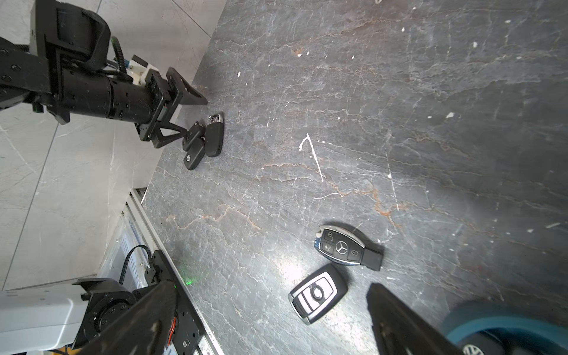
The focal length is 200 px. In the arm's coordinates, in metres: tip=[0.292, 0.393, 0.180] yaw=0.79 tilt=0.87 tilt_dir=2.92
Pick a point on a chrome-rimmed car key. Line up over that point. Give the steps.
Chrome-rimmed car key: at (338, 244)
Going straight down, the gripper lands at: (347, 256)
Offset right in the picture: about -0.009 m
Offset up in the picture: about 0.011 m
Picture right, in the arm's axes = (cos(yaw), sin(yaw)) = (cos(0.79), sin(0.79)) = (0.704, 0.710)
Picture up, in the arm's axes = (-sin(yaw), cos(yaw)) = (-0.710, 0.704)
Move = offset right * picture right + offset up * picture up = -0.009 * (0.704, 0.710) + 0.011 * (-0.710, 0.704) = (-0.014, 0.001) m
Target = tip + move = (0.292, 0.393) + (-0.014, 0.001) = (0.278, 0.394) m
Length of the move = sqrt((-0.014)^2 + 0.001^2) = 0.014 m
Lined up before the move (within 0.02 m)? 0.014 < 0.02, so yes
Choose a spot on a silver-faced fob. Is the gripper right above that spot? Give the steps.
Silver-faced fob: at (320, 291)
Going straight down, the gripper lands at: (347, 256)
Offset right in the picture: about -0.033 m
Offset up in the picture: about -0.038 m
Picture right, in the arm's axes = (cos(yaw), sin(yaw)) = (cos(0.79), sin(0.79)) = (0.704, 0.710)
Picture up, in the arm's axes = (-sin(yaw), cos(yaw)) = (-0.710, 0.704)
Move = offset right * picture right + offset up * picture up = -0.033 * (0.704, 0.710) + (-0.038) * (-0.710, 0.704) = (0.004, -0.050) m
Target = tip + move = (0.292, 0.393) + (0.004, -0.050) = (0.296, 0.343) m
Length of the move = sqrt(0.004^2 + (-0.050)^2) = 0.050 m
Lined up (within 0.02 m)? 0.050 >= 0.02, so no
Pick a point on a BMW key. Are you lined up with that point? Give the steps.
BMW key: at (216, 127)
Going straight down, the gripper lands at: (347, 256)
Offset right in the picture: about -0.222 m
Offset up in the picture: about 0.201 m
Picture right, in the arm's axes = (cos(yaw), sin(yaw)) = (cos(0.79), sin(0.79)) = (0.704, 0.710)
Picture up, in the arm's axes = (-sin(yaw), cos(yaw)) = (-0.710, 0.704)
Move = offset right * picture right + offset up * picture up = -0.222 * (0.704, 0.710) + 0.201 * (-0.710, 0.704) = (-0.299, -0.016) m
Target = tip + move = (0.292, 0.393) + (-0.299, -0.016) = (-0.007, 0.377) m
Length of the move = sqrt((-0.299)^2 + (-0.016)^2) = 0.299 m
Lined up (within 0.02 m)? 0.299 >= 0.02, so no
